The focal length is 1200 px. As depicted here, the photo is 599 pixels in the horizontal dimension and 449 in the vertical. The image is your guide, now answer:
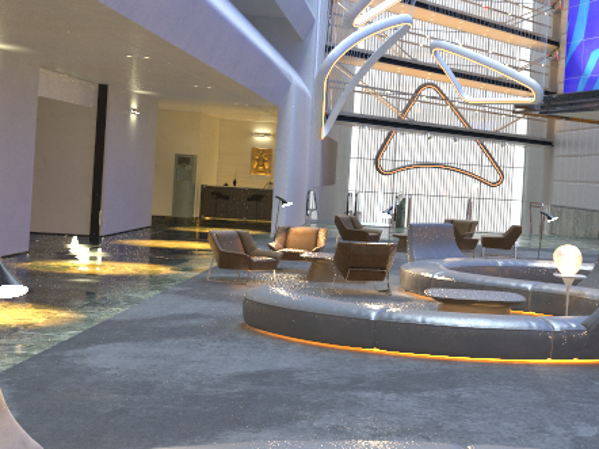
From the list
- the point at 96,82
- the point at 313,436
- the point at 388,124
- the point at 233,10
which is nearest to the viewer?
the point at 313,436

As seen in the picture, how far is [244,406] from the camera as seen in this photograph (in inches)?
355

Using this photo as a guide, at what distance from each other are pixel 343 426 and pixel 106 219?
20433 mm

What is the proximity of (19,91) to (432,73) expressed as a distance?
106 feet

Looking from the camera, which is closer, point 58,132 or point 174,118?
point 58,132

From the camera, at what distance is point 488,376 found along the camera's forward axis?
10.7 metres

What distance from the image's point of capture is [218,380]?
1004cm

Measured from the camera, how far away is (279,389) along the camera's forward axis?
31.9 ft

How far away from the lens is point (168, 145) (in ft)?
132

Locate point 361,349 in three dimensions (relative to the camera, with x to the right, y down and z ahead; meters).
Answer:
(0.62, 1.25, 12.10)

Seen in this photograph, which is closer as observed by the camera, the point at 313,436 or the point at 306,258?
the point at 313,436

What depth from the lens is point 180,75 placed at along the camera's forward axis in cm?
2364

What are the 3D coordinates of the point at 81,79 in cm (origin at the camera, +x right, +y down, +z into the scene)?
(-468, -317, 2683)

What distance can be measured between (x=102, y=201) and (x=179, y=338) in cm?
1599

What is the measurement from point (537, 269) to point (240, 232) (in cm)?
511

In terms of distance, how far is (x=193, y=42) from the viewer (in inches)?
740

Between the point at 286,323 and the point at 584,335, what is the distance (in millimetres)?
3040

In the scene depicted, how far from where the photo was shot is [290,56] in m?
39.9

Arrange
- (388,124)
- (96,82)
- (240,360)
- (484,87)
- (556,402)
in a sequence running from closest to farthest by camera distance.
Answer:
1. (556,402)
2. (240,360)
3. (96,82)
4. (388,124)
5. (484,87)

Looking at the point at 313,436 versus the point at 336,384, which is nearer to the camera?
the point at 313,436

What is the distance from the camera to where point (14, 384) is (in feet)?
31.3

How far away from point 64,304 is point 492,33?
146ft

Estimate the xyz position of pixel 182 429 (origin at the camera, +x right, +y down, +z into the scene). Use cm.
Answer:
(-76, 135, 817)
